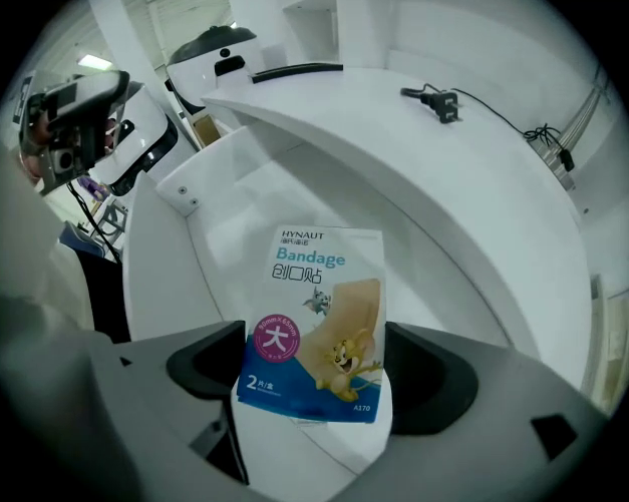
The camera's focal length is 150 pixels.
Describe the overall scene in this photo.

A gripper holds a bandage packet with cartoon characters on it above a white, curved piece of furniture with a recessed compartment. A black plug with a cable rests on the white surface, and white machines with black parts stand in the background. The view is a wide, rounded fisheye with dark corners.

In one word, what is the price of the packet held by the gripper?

Unknown

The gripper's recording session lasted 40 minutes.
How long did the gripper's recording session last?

The recording session lasted 40 minutes.

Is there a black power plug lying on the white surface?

Yes, there is.

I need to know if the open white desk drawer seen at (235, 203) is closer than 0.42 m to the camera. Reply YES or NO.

YES.

